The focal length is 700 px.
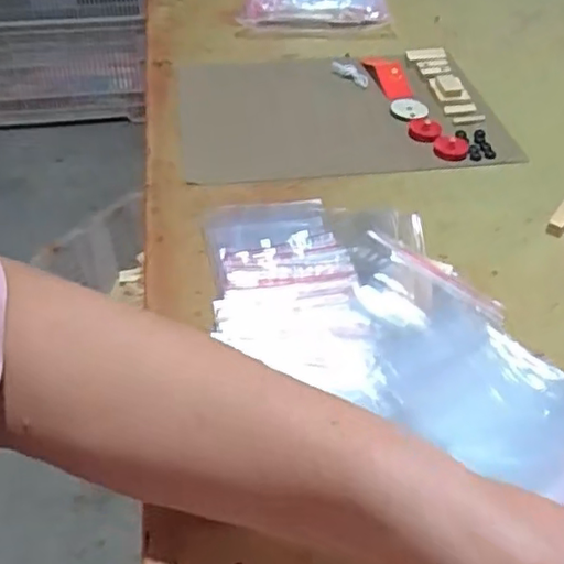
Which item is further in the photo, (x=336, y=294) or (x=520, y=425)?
(x=336, y=294)

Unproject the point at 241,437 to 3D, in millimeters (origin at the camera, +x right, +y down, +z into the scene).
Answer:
(-15, 58, 274)

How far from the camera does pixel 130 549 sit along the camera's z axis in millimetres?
1135

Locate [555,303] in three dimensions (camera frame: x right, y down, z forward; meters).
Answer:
(0.184, 0.014, 0.468)

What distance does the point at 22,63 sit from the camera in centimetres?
194.4

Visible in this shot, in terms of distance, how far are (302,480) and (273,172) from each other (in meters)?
0.35

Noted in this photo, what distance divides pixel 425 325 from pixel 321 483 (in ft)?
0.64

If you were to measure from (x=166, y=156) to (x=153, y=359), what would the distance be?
0.33 meters

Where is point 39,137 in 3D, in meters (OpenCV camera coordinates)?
(-0.737, -0.442, 2.119)

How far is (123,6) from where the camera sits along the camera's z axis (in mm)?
2433

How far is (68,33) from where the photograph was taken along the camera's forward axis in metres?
1.86

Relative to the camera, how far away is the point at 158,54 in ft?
2.35

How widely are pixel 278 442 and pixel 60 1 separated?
2.54 m

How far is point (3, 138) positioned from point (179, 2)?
56.23 inches

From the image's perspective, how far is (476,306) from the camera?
0.45m

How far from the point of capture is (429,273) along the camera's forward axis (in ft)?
1.53

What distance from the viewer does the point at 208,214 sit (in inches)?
21.03

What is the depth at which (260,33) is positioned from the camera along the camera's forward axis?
78.6 centimetres

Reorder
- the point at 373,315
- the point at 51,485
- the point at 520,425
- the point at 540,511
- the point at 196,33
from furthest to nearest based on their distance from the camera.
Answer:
the point at 51,485
the point at 196,33
the point at 373,315
the point at 520,425
the point at 540,511

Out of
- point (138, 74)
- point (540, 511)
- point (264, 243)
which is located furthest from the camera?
point (138, 74)

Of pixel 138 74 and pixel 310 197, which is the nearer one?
pixel 310 197

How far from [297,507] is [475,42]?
2.292 ft

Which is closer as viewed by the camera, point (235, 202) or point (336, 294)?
point (336, 294)
